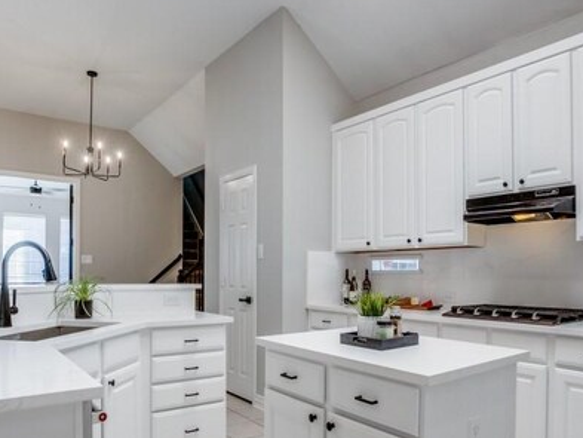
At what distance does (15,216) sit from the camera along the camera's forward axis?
998 centimetres

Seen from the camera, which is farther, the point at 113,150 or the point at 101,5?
the point at 113,150

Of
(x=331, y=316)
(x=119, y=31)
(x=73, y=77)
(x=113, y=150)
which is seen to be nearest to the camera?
(x=331, y=316)

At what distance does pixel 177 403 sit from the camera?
2575 millimetres

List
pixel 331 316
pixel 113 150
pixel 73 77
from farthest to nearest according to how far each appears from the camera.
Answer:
pixel 113 150, pixel 73 77, pixel 331 316

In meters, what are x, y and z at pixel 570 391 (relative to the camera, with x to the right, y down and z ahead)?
(1.43, 0.88, 2.26)

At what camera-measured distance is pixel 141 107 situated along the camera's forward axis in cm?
668

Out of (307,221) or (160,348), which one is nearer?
(160,348)

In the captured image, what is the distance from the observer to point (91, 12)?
14.1 feet

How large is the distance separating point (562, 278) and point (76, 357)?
2.82 m

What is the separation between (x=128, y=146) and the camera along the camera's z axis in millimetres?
7621

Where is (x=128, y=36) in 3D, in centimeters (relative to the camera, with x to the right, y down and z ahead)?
(-156, -172, 471)

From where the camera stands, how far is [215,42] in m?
4.81

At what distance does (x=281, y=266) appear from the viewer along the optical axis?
3923 millimetres

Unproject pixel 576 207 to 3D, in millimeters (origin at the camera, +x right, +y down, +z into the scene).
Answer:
(1603, -60, 2595)

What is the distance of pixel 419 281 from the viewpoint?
12.6 ft

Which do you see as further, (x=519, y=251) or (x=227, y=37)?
(x=227, y=37)

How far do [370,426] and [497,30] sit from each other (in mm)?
3120

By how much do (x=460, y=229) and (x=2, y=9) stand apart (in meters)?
4.18

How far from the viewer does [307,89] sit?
14.0 feet

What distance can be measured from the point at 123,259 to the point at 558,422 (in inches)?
255

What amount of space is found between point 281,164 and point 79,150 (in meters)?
4.52

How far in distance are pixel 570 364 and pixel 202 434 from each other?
206cm
